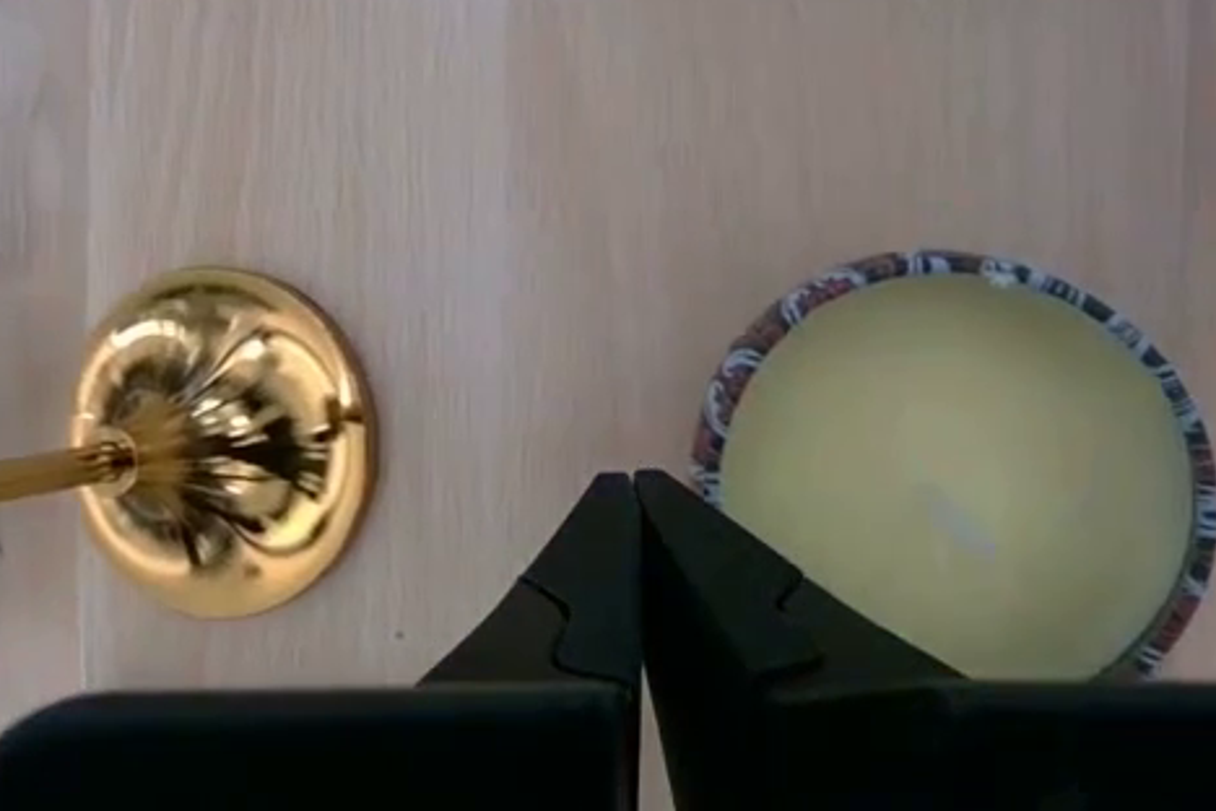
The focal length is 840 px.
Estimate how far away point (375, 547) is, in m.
0.157
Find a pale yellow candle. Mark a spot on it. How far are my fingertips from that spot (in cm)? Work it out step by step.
Where the fingertips would meet: at (622, 501), depth ~ 11.0 cm
Pale yellow candle: at (957, 466), depth ~ 12.6 cm
Ahead = object depth - fingertip depth = 12.6 - 11.0 = 1.6 cm
Right of the fingertips ~ 5.2 cm
Down from the fingertips ~ -0.2 cm
Straight-line distance = sqrt(ahead**2 + right**2 + down**2) = sqrt(1.6**2 + 5.2**2 + (-0.2)**2) = 5.4 cm
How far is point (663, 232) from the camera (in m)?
0.143
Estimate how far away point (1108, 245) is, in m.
0.127
